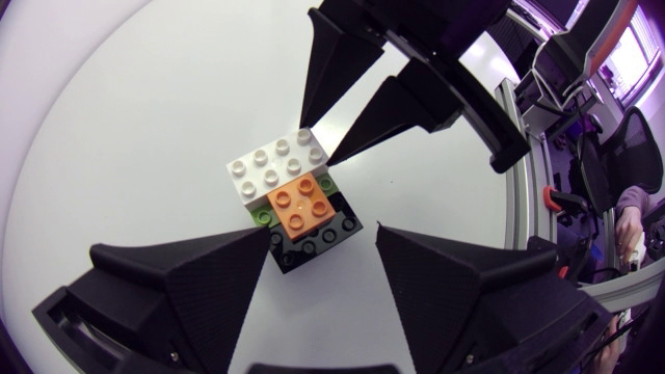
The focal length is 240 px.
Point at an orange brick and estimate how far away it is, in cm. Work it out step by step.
Pixel: (298, 201)
Opposite edges: (279, 217), (324, 193)
Apparent size = √((324 − 279)² + (217 − 193)²) = 51 px
True size ≈ 3.1 cm
Depth = focal length × true size ÷ apparent size = 240 × 3.1 ÷ 51 = 14.6 cm
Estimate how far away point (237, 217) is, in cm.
20.3
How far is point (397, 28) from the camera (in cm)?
8.7
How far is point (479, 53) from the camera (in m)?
0.371
